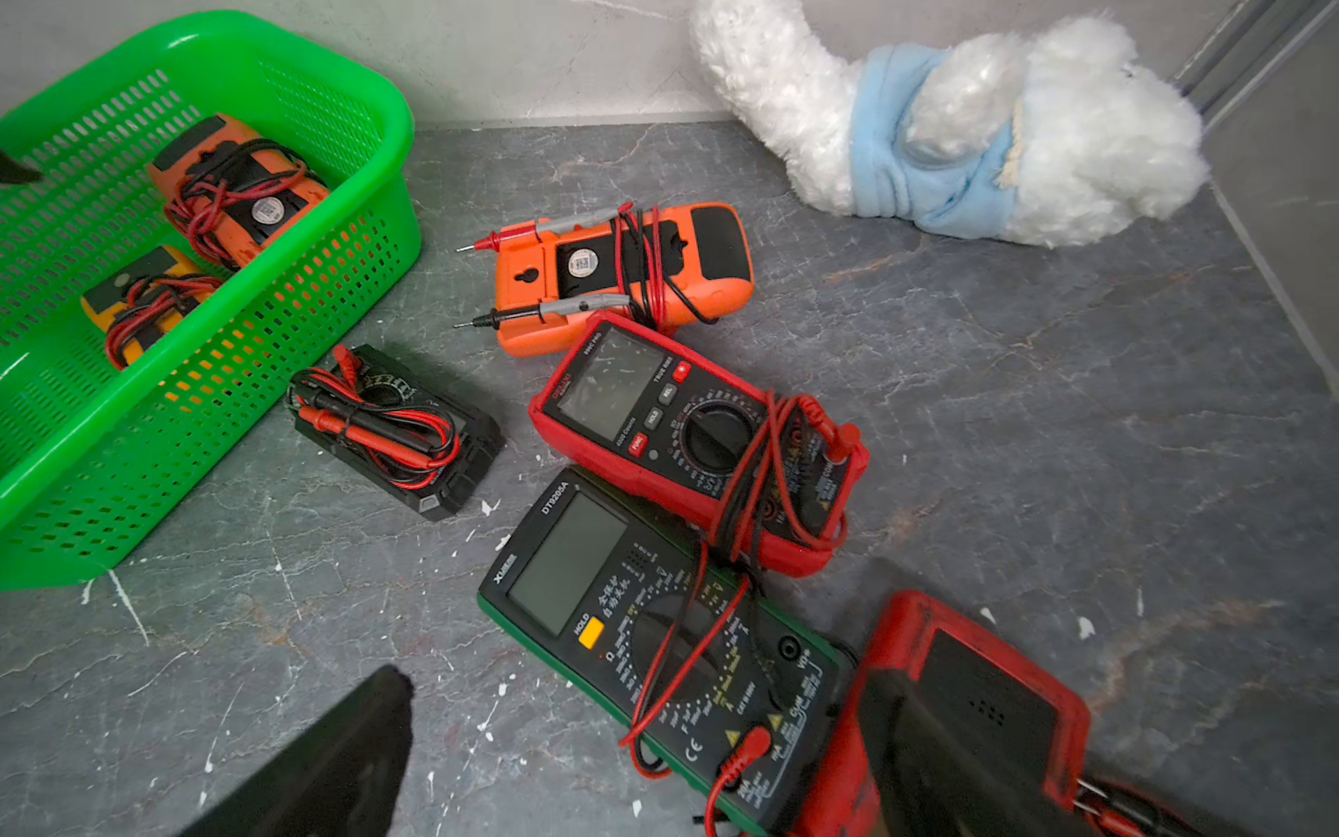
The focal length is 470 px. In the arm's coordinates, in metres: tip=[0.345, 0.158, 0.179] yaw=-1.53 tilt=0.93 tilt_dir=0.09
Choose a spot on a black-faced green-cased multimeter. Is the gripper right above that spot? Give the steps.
Black-faced green-cased multimeter: at (652, 630)
Where the gripper would land: (664, 678)
Offset right in the picture ≈ -0.006 m
Offset up in the picture ≈ 0.019 m
Picture right, in the arm's axes = (cos(yaw), sin(yaw)) = (cos(-1.53), sin(-1.53)) = (0.041, -0.999)
Picture up, in the arm's axes = (-sin(yaw), cos(yaw)) = (0.999, 0.041)
Move = offset right · picture right + offset up · picture up = -0.006 · (0.041, -0.999) + 0.019 · (0.999, 0.041) = (0.019, 0.007) m
Goal = tip + move = (0.345, 0.158) + (0.019, 0.007) = (0.364, 0.165) m
Length of the move = √(0.019² + 0.007²) = 0.02025 m
Lined up (within 0.02 m)? 0.02025 ≥ 0.02, so no
